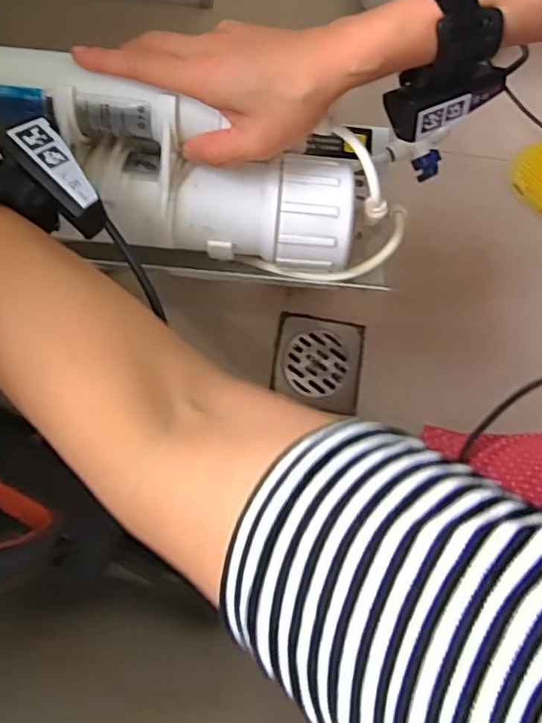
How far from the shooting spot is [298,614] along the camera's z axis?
0.587ft

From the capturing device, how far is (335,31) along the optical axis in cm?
27.4

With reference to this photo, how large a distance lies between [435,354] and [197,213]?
447mm

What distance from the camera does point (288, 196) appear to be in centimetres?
33.8

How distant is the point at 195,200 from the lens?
347 millimetres

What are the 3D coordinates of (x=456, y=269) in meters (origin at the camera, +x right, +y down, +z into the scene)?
(0.225, -0.123, 0.715)

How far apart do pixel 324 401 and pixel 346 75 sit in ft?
1.603

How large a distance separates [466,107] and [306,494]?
10.29 inches

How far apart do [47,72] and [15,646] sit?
45.0 cm

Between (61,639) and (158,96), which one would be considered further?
(61,639)

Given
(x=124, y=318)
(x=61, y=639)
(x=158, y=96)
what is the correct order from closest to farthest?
(x=124, y=318) → (x=158, y=96) → (x=61, y=639)

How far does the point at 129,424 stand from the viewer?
0.220 meters

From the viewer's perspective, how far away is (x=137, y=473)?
215 millimetres

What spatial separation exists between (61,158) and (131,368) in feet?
0.447

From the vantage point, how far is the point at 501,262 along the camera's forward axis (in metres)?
0.712

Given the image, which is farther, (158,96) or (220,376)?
(158,96)

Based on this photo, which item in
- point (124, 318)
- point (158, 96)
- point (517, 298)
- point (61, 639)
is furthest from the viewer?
point (517, 298)

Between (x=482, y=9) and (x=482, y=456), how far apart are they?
1.024ft

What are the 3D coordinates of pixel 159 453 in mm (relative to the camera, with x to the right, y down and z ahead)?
(-37, 24, 214)

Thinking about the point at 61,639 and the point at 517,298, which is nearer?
the point at 61,639

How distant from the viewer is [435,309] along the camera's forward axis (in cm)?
71.8

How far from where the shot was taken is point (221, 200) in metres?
0.348

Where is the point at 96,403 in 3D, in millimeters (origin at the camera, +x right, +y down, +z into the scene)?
(-62, 9, 223)
